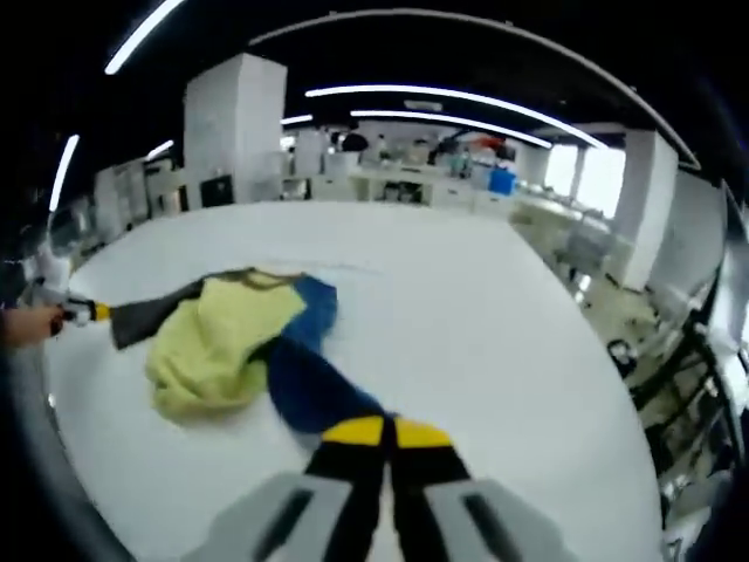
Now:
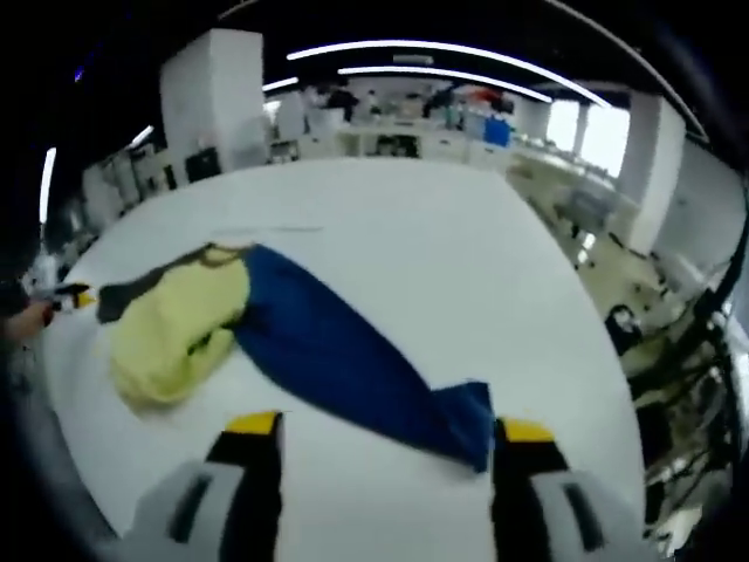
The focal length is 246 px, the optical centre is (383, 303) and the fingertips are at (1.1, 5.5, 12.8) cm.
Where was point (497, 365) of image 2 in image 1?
[519, 396]
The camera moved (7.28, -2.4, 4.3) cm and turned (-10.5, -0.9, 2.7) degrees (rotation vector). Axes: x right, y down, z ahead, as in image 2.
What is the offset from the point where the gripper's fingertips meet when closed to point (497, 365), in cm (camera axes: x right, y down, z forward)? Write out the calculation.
In image 1: (519, 396)
Lens distortion: too large to triangulate
Depth by eye ≈ 22.1 cm
Right of the camera ≈ 11.3 cm
Down from the camera ≈ 6.2 cm
From the fingertips = (right, down, depth) - fingertips = (11.3, 6.2, 22.1) - (1.1, 5.5, 12.8) = (10.2, 0.7, 9.3) cm
Between the fingers? no
